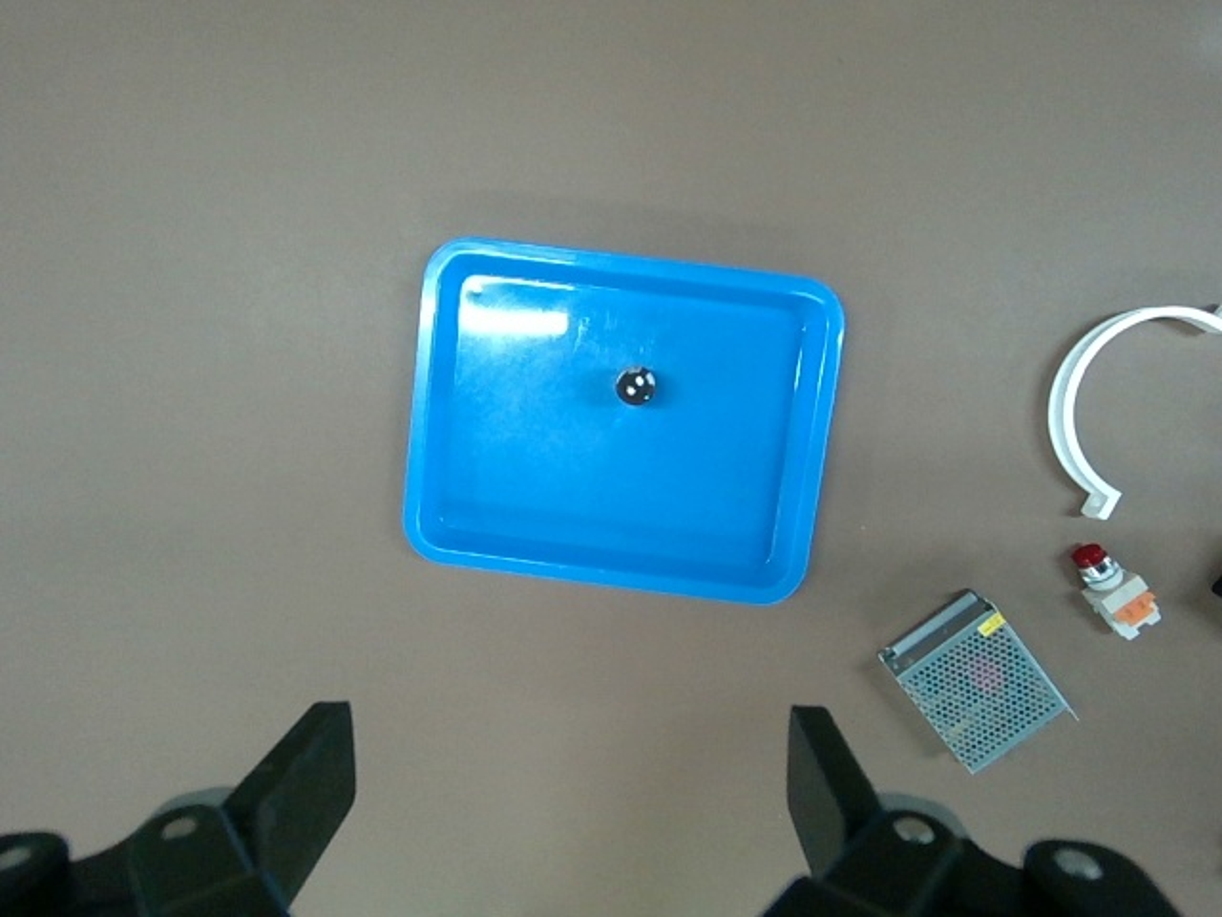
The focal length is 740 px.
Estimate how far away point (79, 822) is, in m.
0.681
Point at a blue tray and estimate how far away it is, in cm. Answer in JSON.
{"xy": [443, 480], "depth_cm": 63.1}
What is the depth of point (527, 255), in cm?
57.9
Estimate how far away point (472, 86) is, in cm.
59.2
